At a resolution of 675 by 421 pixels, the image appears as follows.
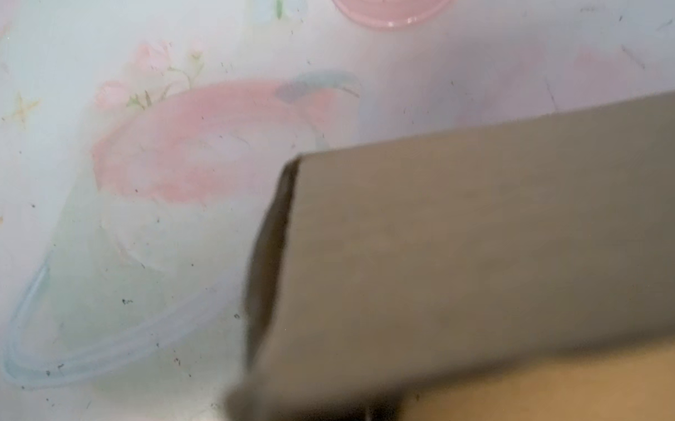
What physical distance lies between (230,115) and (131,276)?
0.375 ft

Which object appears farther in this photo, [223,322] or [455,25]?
[455,25]

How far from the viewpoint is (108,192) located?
0.872ft

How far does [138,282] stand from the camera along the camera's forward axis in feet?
0.78

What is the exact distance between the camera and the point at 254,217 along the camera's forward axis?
0.24 metres

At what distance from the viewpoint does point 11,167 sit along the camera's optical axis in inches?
11.41

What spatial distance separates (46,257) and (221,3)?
19.9 cm

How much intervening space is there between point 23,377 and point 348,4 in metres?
0.30

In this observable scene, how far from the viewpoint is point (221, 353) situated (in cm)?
21.2

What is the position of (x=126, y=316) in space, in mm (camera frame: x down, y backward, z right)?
(62, -233, -130)

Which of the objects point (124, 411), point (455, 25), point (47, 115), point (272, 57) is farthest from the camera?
point (47, 115)

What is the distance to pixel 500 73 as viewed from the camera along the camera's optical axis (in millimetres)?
234

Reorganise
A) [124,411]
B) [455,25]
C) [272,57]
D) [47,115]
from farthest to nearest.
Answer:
1. [47,115]
2. [272,57]
3. [455,25]
4. [124,411]

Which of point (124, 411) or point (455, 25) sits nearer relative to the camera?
point (124, 411)

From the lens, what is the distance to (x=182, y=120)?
27.1 cm

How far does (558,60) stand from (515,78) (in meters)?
0.03

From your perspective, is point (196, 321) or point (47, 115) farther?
point (47, 115)

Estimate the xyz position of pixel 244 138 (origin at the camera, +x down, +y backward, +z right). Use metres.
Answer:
(-0.040, -0.257, -0.059)

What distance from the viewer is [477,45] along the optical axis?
0.798 feet

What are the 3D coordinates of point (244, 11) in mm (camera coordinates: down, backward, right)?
(-122, -290, -63)

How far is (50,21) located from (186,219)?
0.640ft

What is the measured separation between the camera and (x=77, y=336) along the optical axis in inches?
9.27

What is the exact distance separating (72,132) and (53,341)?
135mm
